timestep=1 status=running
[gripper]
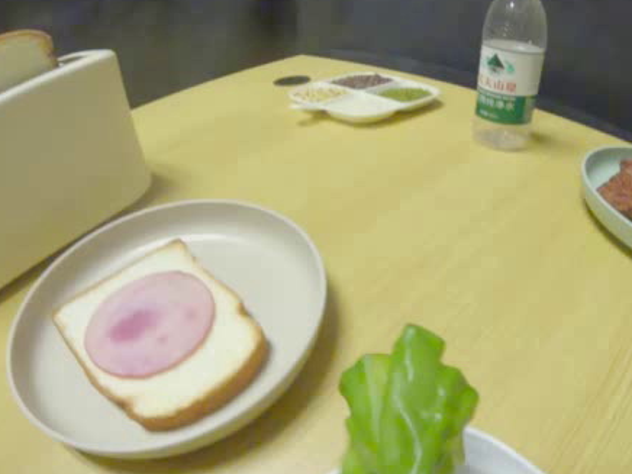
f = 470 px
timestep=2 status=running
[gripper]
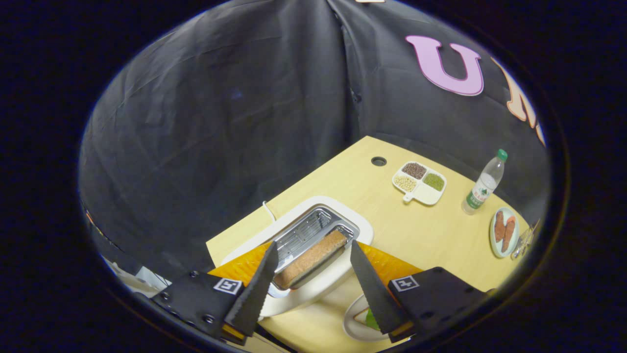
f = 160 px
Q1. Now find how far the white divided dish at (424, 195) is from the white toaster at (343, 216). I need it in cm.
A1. 31.6 cm

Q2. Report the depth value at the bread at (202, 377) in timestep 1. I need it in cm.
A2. 23.2 cm

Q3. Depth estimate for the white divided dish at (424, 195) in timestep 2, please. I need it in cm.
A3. 37.5 cm

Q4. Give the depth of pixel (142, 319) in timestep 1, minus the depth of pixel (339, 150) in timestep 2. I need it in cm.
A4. -53.2 cm

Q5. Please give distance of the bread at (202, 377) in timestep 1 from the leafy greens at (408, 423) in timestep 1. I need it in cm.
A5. 13.6 cm

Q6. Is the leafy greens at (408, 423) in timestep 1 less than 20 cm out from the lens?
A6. Yes

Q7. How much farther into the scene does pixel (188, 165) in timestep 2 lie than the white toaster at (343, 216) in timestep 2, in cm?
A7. 26.2 cm

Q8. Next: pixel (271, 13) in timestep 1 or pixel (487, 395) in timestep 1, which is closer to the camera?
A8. Pixel (487, 395) in timestep 1

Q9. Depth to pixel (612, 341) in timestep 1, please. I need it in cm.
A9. 25.2 cm

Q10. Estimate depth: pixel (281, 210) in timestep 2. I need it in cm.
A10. 43.7 cm

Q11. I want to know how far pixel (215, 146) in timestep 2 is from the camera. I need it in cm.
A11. 50.3 cm

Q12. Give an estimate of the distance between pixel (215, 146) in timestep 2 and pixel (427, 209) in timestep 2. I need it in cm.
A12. 73.9 cm

